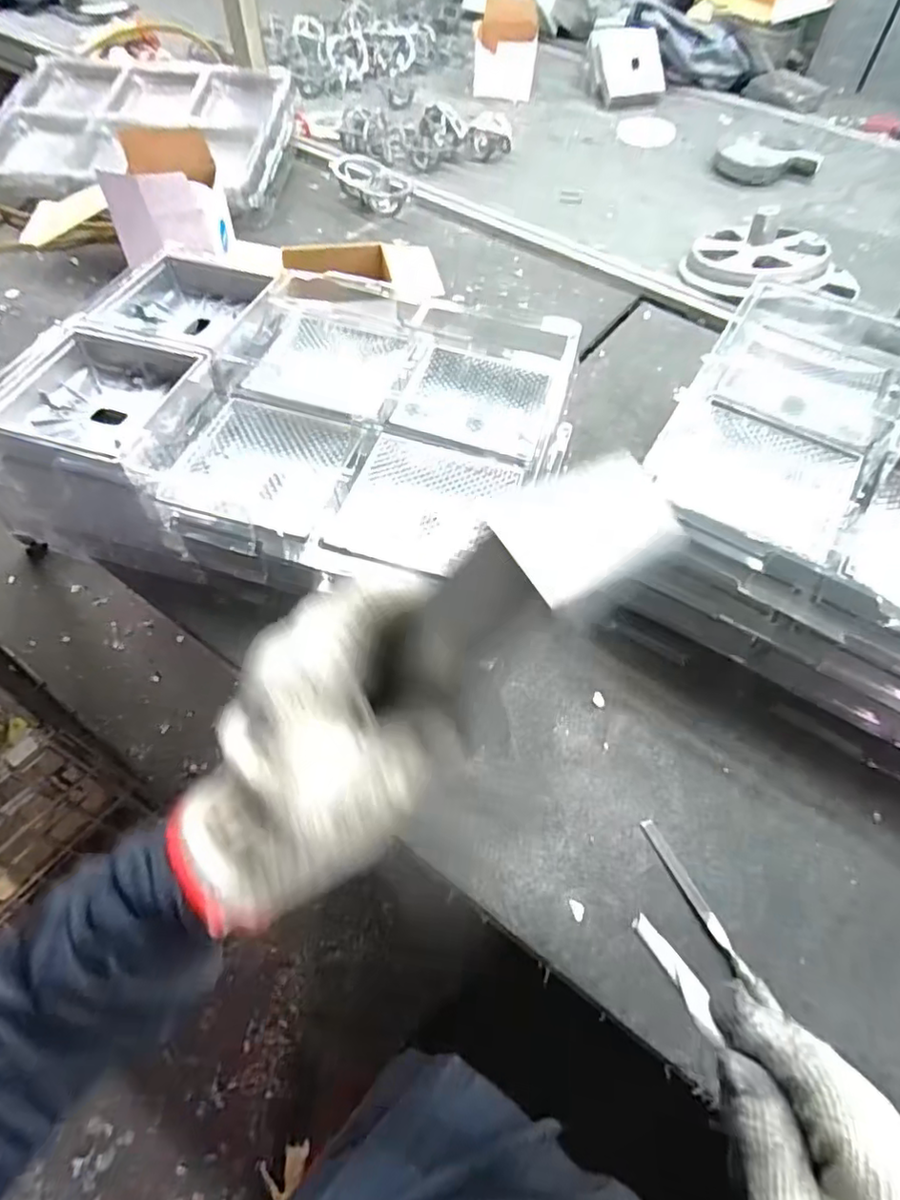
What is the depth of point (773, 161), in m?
1.202
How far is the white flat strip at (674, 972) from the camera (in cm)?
31.4
